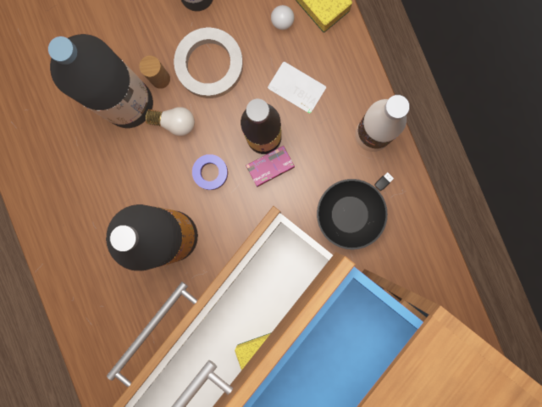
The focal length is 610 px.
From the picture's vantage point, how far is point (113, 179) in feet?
3.405

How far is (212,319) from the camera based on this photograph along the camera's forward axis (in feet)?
2.905

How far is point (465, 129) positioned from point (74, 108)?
1.046 meters

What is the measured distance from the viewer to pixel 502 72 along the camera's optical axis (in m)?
1.281

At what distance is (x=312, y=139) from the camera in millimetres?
1032

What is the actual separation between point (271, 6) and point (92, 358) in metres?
0.674

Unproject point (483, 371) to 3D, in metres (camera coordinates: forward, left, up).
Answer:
(0.513, -0.180, -0.143)

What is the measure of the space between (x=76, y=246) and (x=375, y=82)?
58.2 cm

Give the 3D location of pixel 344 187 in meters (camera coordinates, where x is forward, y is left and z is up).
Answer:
(1.008, -0.122, 0.026)

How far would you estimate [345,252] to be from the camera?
1.022 metres

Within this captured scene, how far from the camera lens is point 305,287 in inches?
34.81

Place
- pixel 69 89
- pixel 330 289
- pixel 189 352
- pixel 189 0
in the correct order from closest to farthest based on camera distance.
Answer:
pixel 330 289 < pixel 69 89 < pixel 189 352 < pixel 189 0

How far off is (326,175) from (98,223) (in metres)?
0.397

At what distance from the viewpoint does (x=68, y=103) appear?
3.431 ft

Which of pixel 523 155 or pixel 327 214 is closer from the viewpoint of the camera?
pixel 327 214

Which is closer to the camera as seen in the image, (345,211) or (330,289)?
(330,289)

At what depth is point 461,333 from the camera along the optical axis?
0.515 metres

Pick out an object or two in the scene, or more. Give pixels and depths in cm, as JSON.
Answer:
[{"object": "bulb", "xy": [172, 120], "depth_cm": 99.2}, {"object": "bottle", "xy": [382, 123], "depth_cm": 85.5}, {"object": "plug", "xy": [384, 181], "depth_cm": 101.6}]
